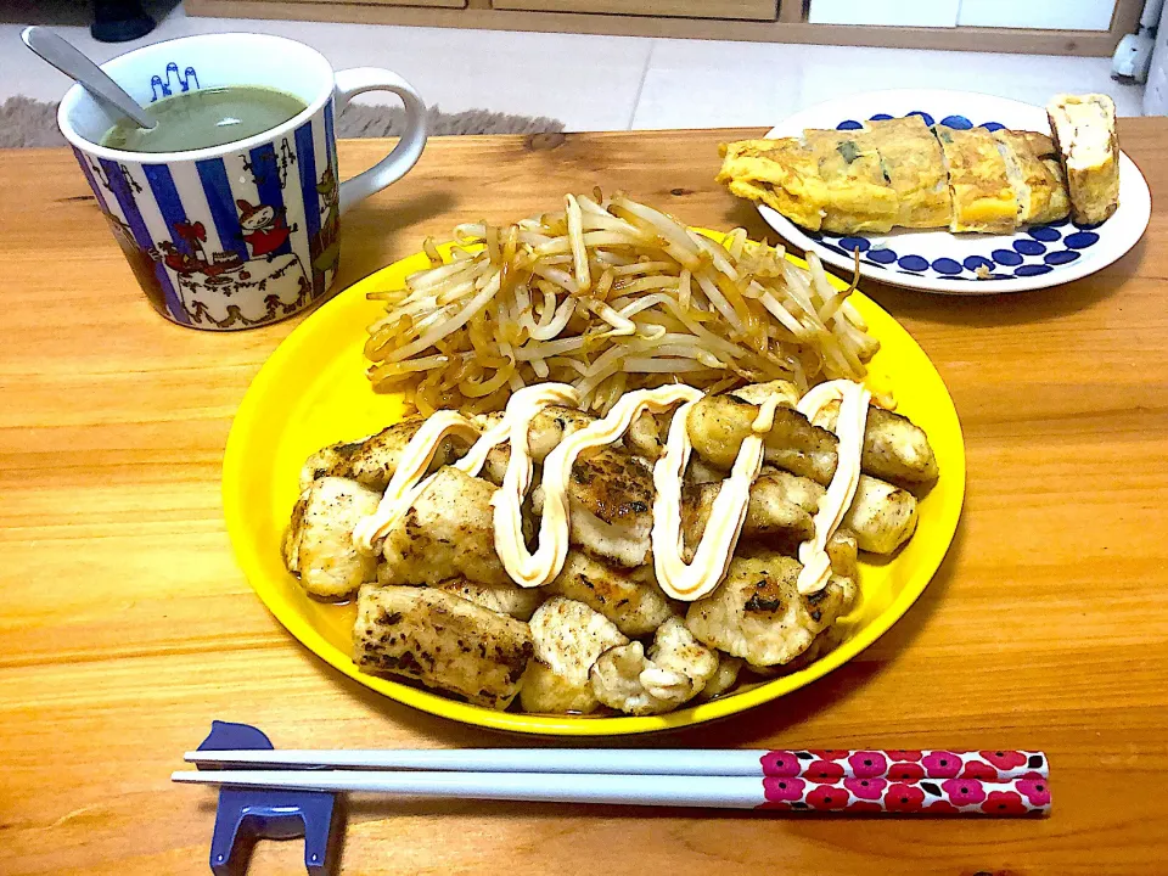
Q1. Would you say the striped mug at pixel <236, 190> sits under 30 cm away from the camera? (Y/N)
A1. N

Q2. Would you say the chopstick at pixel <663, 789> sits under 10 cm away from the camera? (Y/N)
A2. N

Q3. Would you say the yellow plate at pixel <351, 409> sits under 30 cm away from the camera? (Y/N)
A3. N

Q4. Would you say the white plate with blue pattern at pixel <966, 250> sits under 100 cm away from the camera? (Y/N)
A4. Y

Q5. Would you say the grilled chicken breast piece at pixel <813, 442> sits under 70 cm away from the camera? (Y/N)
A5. Y

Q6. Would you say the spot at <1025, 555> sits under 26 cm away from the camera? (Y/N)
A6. N

